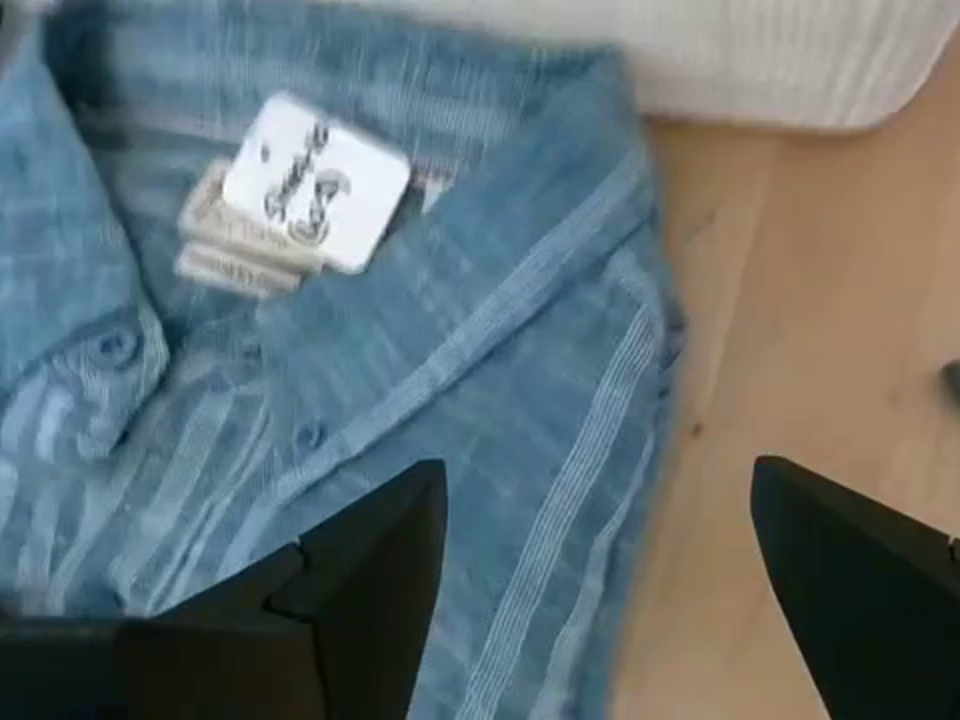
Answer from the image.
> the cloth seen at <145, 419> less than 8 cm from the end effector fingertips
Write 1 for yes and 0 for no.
0
